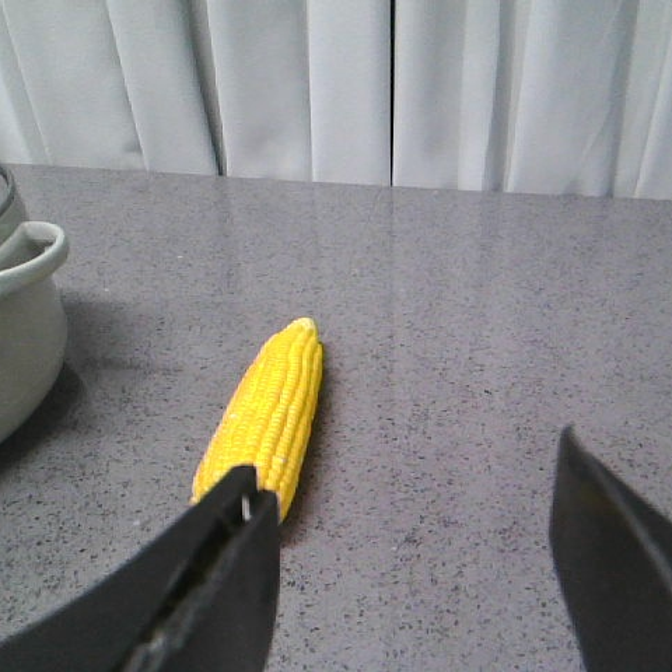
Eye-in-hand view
the pot at (7,308) horizontal offset from tool tip:
Left by 21.5 centimetres.
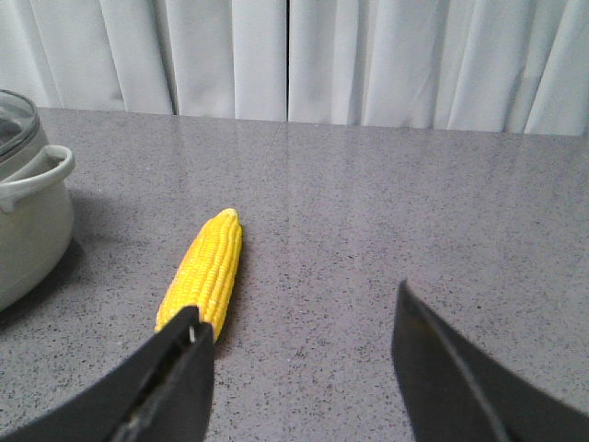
the lid at (19,117) horizontal offset from tool tip:
Left by 26.0 centimetres.
